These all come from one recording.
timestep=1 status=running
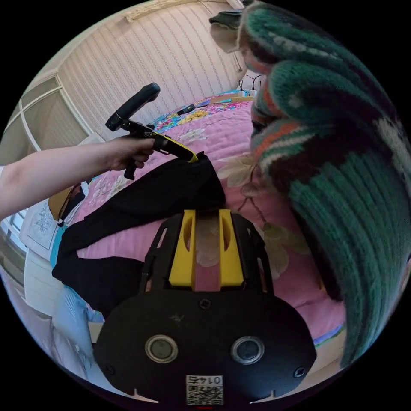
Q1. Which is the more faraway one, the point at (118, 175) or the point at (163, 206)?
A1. point at (118, 175)

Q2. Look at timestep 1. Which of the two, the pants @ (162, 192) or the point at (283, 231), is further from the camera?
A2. pants @ (162, 192)

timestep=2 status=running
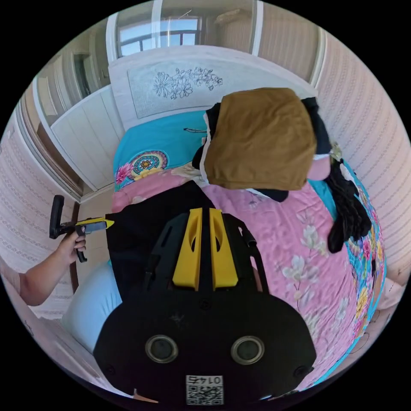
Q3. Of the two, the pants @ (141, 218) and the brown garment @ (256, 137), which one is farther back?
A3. pants

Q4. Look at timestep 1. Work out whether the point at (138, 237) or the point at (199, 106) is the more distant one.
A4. point at (199, 106)

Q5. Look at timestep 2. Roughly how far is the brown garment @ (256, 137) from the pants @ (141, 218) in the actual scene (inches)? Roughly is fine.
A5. 15

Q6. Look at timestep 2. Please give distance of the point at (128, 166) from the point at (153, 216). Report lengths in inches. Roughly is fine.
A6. 14

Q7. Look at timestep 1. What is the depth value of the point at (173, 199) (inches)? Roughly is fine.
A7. 9

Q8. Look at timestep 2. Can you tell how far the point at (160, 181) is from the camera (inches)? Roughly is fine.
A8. 17

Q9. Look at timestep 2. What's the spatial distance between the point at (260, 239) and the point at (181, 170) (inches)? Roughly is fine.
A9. 15

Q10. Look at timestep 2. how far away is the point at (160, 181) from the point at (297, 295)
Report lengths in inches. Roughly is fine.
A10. 25

